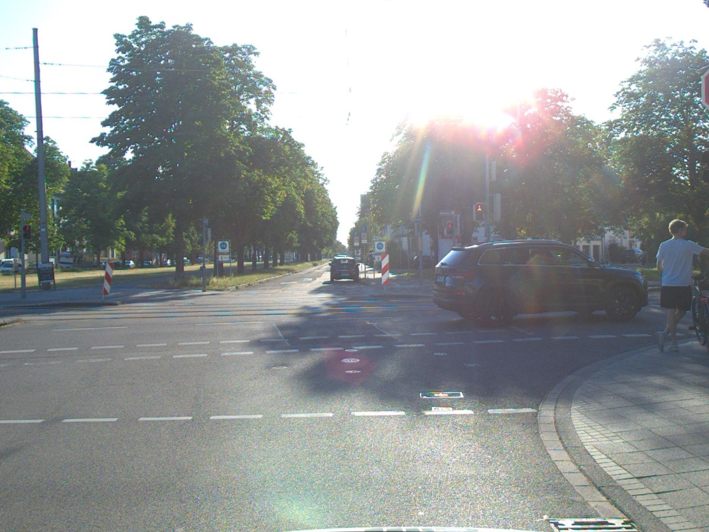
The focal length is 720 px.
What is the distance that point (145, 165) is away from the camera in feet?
118

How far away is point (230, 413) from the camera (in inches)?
282

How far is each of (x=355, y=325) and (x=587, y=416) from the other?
8371 millimetres

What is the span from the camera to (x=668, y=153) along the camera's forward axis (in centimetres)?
3350

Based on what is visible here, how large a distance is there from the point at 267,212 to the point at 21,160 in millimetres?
29832

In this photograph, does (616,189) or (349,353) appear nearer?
(349,353)

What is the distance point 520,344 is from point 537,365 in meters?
1.92

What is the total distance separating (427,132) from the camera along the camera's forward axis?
149 feet

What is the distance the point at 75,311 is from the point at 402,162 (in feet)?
95.9

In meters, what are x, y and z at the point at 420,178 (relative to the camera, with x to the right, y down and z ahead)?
(3.99, -4.99, 42.90)

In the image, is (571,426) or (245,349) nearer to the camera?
(571,426)

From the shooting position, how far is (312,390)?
327 inches

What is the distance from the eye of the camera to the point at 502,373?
9233 millimetres

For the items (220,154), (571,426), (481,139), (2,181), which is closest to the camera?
(571,426)

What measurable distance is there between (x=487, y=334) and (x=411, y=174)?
32.4 m

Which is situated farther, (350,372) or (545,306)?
(545,306)

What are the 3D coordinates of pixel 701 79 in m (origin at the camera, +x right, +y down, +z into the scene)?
(5.03, -2.58, 10.18)

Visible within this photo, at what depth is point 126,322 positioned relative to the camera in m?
16.4

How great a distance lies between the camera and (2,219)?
2608 inches

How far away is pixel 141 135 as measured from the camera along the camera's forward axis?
36.8 m

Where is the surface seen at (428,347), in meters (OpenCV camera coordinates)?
(1.19, 1.26, 11.53)

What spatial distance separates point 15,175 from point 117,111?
34.7m

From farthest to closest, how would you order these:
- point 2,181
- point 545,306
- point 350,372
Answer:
point 2,181, point 545,306, point 350,372
